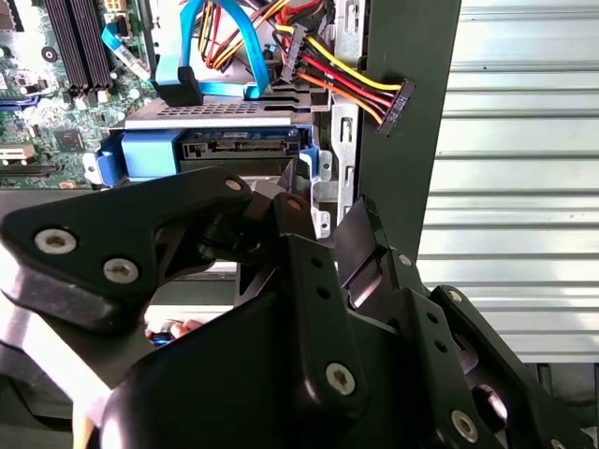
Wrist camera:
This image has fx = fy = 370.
the spot at pixel (368, 168) depth (cm): 18
farther from lens, the spot at pixel (94, 104) or the spot at pixel (338, 375): spot at pixel (94, 104)
distance the spot at pixel (368, 168) to the spot at pixel (115, 224) (cm): 13
the spot at pixel (115, 224) z-depth (cm): 8
estimated 3D distance, the spot at pixel (271, 292) to the spot at pixel (387, 323) (cm): 4
the spot at pixel (467, 121) → the spot at pixel (338, 375) length (cm): 33
